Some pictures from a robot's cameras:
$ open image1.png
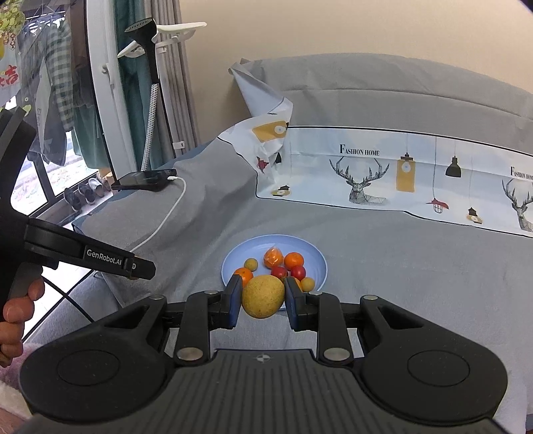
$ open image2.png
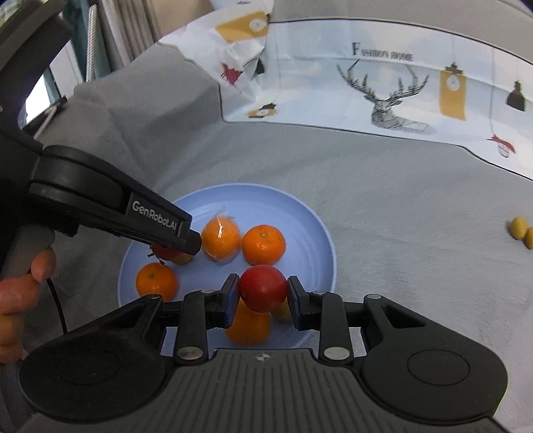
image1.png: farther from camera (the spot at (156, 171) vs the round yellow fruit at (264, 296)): the spot at (156, 171)
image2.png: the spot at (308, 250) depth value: 0.218 m
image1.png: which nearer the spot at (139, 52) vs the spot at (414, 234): the spot at (414, 234)
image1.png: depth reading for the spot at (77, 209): 1.991 m
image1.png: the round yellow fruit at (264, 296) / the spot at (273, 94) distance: 0.764 m
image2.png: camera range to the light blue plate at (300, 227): 0.234 m
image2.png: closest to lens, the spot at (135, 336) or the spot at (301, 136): the spot at (135, 336)
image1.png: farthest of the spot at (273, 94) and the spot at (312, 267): the spot at (273, 94)
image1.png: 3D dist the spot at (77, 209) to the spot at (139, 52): 1.968 m
